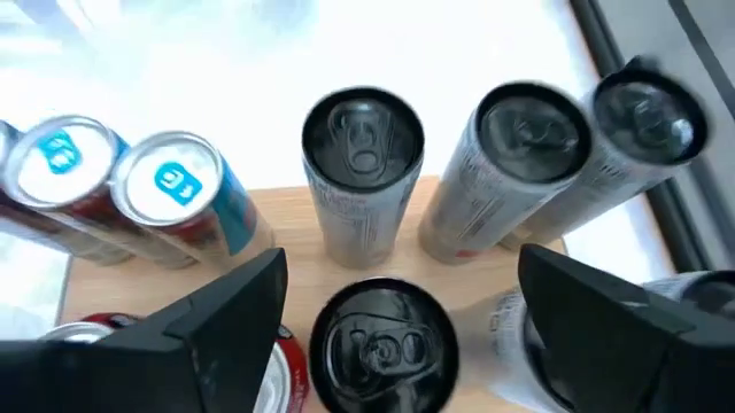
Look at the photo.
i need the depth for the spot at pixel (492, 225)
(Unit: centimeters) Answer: 20.3 centimeters
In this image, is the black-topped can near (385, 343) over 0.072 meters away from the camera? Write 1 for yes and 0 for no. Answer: 1
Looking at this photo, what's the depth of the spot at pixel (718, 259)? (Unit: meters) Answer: 0.336 meters
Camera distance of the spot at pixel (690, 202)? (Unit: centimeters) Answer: 36.4 centimeters
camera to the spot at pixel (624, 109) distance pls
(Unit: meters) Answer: 0.177 meters
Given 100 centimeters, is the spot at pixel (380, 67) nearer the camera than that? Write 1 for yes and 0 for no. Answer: 1
